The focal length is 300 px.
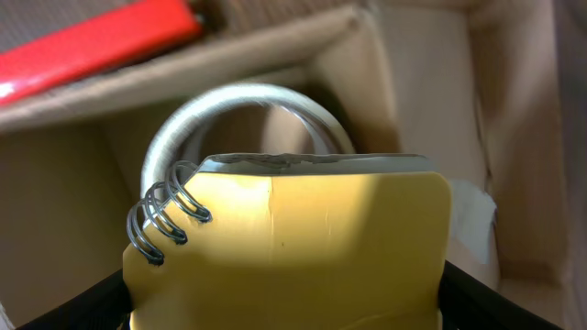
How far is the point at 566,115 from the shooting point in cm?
22.1

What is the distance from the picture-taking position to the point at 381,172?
69 mm

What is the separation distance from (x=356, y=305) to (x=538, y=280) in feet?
0.695

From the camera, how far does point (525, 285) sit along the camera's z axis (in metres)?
0.209

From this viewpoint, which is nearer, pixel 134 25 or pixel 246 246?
pixel 246 246

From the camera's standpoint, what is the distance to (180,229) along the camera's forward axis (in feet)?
0.229

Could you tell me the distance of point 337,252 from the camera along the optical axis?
0.069 meters

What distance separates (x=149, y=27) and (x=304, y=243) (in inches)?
5.22

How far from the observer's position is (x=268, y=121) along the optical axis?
7.39 inches

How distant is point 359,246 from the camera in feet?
0.227

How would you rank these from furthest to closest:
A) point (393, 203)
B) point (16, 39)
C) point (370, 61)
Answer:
point (16, 39)
point (370, 61)
point (393, 203)

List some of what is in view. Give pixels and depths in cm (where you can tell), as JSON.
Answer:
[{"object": "tape roll", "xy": [245, 108]}, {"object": "yellow spiral-bound notebook", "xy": [289, 243], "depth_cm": 6.9}, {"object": "container wall", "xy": [431, 82]}]

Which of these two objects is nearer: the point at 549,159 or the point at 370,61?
the point at 370,61

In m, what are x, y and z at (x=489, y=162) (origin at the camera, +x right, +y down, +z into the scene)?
(0.135, -0.001, 0.201)

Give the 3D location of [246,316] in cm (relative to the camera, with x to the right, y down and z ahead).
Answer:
(-1.1, 3.7, 7.2)

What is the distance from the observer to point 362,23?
0.094 metres

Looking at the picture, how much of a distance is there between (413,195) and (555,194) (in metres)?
0.180

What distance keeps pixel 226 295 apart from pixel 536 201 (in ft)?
0.697
